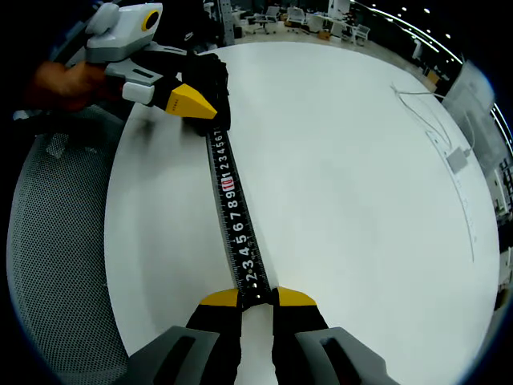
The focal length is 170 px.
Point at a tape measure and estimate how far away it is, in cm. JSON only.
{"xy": [243, 253], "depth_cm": 11.6}
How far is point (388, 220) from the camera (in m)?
0.14
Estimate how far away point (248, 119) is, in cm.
18.7
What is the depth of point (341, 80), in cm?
23.6
